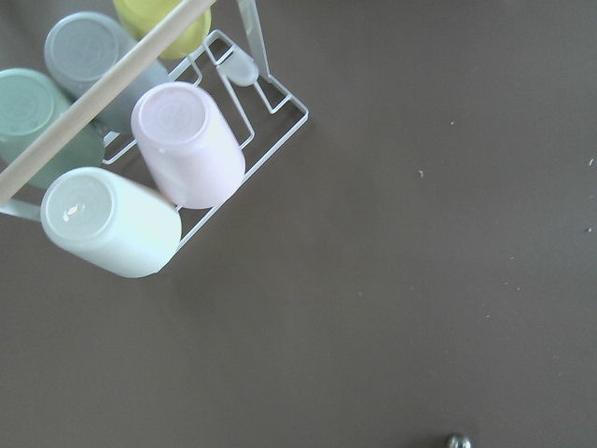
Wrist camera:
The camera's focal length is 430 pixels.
**Roughly how long would you say the cup at pixel <103, 217> is?**
Based on the photo, the length of the cup at pixel <103, 217> is estimated at 10.1 cm.

**What would you say the width of the cup at pixel <103, 217> is?**
The width across the cup at pixel <103, 217> works out to 6.0 cm.

**Depth estimate for the cup at pixel <103, 217>, please.**
Relative to the camera, the cup at pixel <103, 217> sits at a depth of 27.5 cm.

